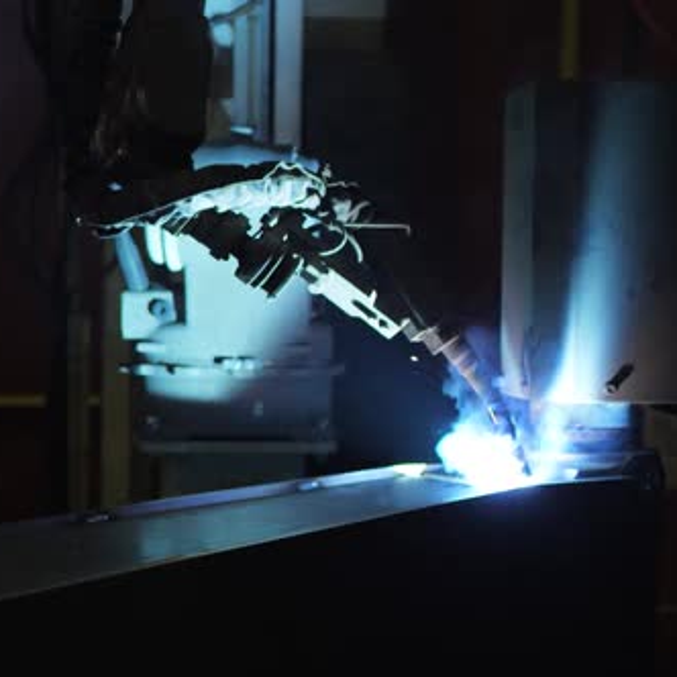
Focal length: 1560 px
In the real world, the longest dimension of the welding torch is about 0.70 metres.
The range from the camera to the welding torch is 2.14 metres.
